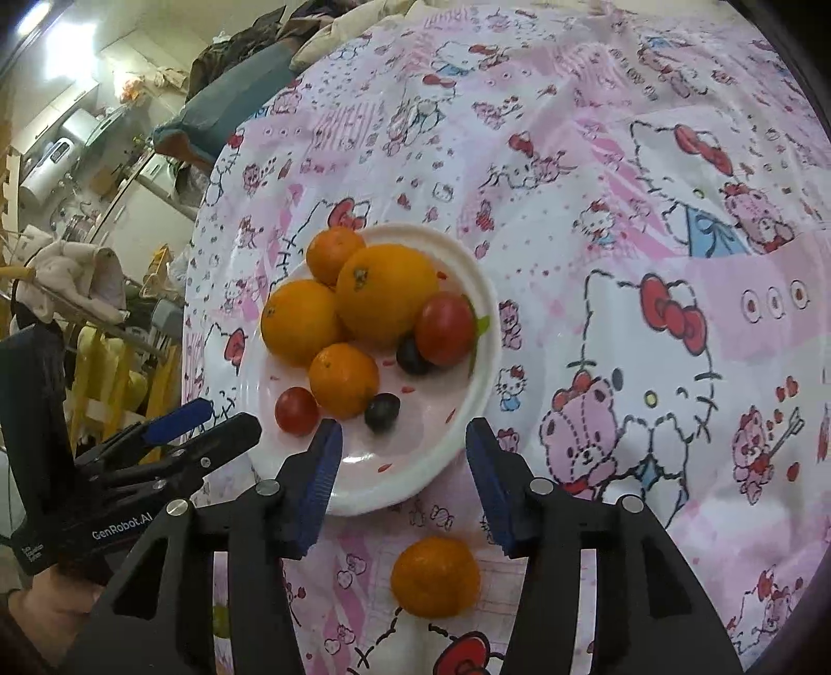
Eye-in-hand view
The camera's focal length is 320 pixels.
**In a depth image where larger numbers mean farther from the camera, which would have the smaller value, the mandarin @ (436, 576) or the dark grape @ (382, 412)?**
the mandarin

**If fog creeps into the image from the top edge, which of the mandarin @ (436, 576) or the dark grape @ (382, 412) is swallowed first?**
the dark grape

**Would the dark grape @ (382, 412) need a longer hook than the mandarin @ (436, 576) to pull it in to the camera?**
yes

